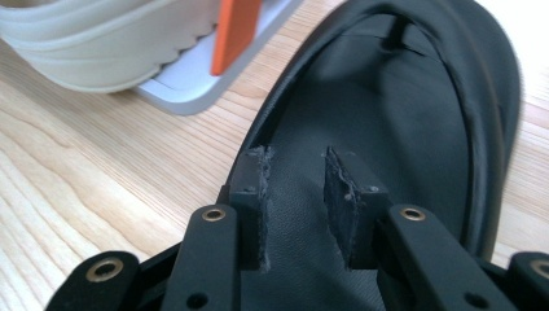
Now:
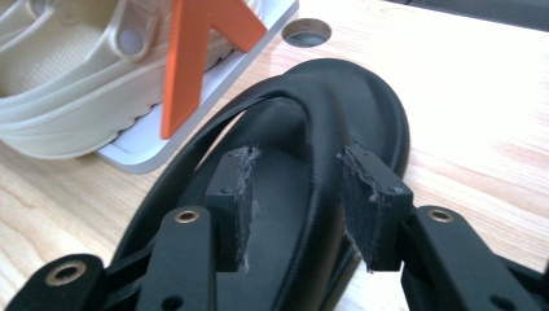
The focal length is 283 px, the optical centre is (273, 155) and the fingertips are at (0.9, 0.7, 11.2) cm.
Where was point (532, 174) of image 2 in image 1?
out of view
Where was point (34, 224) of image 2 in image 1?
[71, 165]
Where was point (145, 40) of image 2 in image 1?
out of view
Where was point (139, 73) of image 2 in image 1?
out of view
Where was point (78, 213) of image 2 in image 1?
[118, 155]
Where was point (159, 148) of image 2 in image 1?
[209, 86]
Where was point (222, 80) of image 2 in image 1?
[278, 13]
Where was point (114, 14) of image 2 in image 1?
out of view
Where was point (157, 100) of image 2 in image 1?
[204, 31]
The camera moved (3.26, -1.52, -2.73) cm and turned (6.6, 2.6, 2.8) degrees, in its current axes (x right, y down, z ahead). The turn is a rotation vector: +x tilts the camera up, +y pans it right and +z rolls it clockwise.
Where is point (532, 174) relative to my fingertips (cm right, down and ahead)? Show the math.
Same point in image 1: out of view, so can't triangulate
Depth by eye ≈ 17.8 cm
Right of the camera ≈ 16.5 cm
Down from the camera ≈ 1.2 cm
From the fingertips = (right, down, depth) - fingertips = (16.5, 1.2, 17.8) - (0.9, 0.7, 11.2) = (15.6, 0.5, 6.6) cm
Would the fingertips close on that exact spot? no
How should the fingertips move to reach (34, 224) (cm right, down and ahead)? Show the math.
Same point in image 1: (71, 165)
Lens distortion: small
With the camera's turn undone = (71, 165) rotated by (-6.6, -2.6, -2.8) degrees = (50, 210)
Disparity in x = 50 - 34 = 16 px
Pixels from centre = 50 - 273 = -223 px
Depth = (focal length * move right - pixels from centre * move ahead) / disparity = (283 * 3.26 - (-223) * (-2.73)) / 16 = (922.58 - 608.79) / 16 = 313.79 / 16 = 19.6 cm
Right of the camera ≈ -16.8 cm
Down from the camera ≈ 4.9 cm
From the fingertips = (right, down, depth) - fingertips = (-16.8, 4.9, 19.6) - (0.9, 0.7, 11.2) = (-17.7, 4.2, 8.4) cm
Would the fingertips close on that exact spot? no
